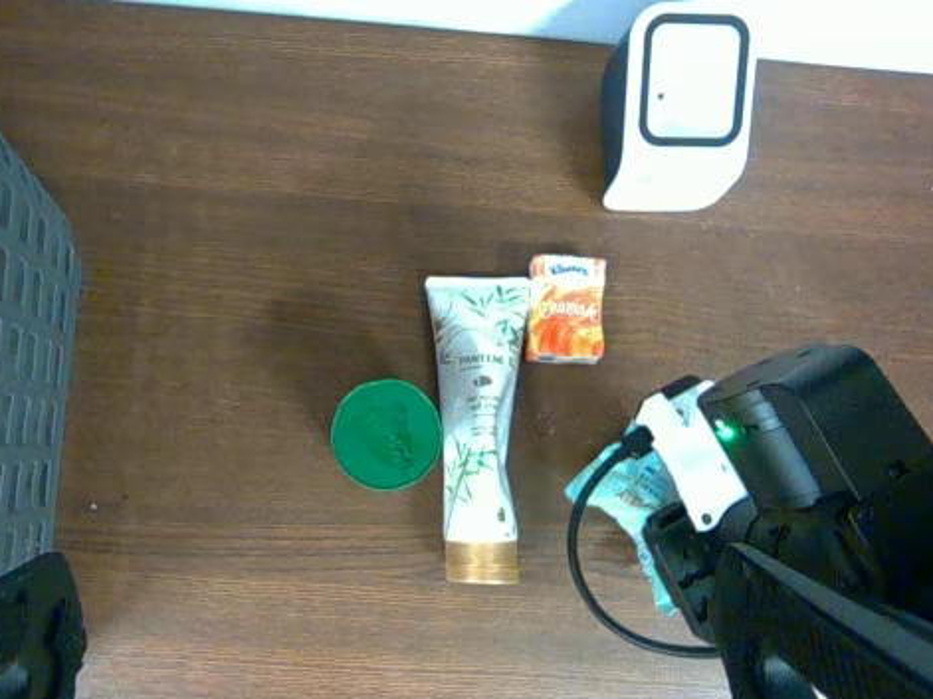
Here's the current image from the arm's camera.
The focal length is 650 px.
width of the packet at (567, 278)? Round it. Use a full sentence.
The true width of the packet at (567, 278) is 5cm.
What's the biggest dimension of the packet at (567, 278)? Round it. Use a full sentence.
The longest visible dimension of the packet at (567, 278) is 8cm.
